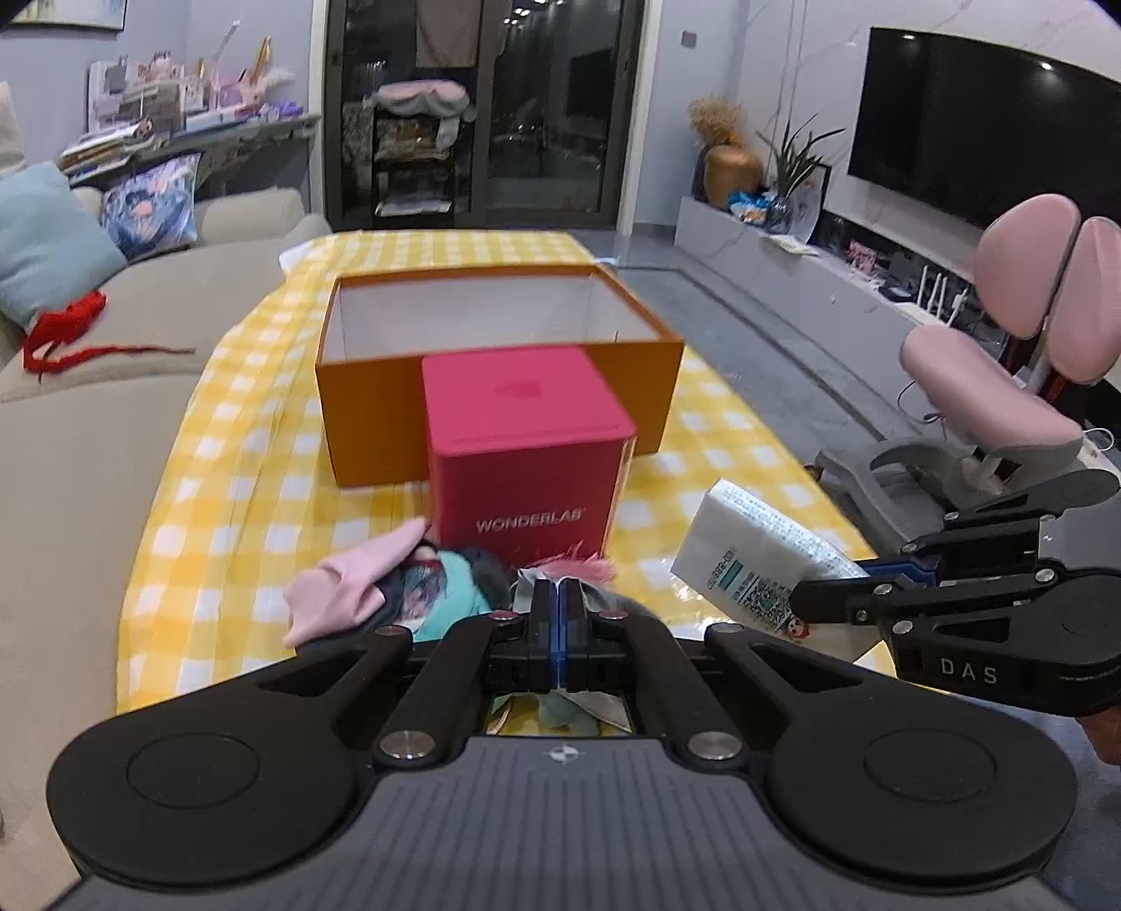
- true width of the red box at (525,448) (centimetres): 12
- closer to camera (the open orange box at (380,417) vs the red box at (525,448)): red box
